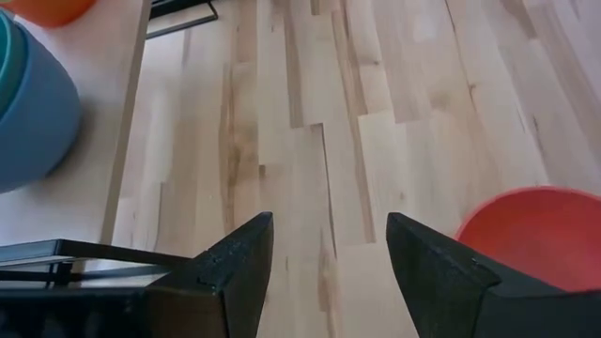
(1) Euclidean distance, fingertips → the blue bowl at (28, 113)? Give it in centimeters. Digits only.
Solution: 24.6
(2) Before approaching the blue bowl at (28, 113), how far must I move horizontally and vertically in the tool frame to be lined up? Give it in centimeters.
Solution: left: 21.1 and up: 2.1
